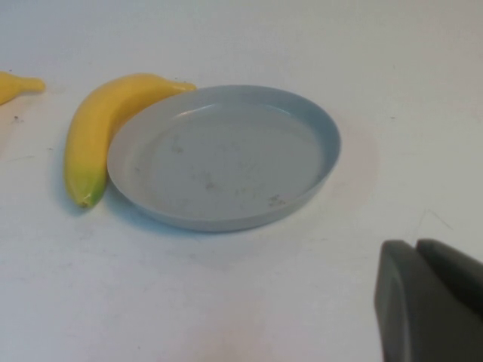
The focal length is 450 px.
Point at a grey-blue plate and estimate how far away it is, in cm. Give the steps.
Location: (227, 154)
Edge pixels: (108, 170), (340, 146)
Size in the image = √((340 - 108)² + (170 - 146)²) = 233 px
True size ≈ 17.9 cm
Distance from the camera = focal length × true size / size in the image = 450 × 17.9 / 233 = 34.6 cm
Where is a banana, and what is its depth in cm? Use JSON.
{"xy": [99, 128], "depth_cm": 36.9}
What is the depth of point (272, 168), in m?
0.357
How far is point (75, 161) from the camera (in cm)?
34.1
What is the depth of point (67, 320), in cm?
26.3
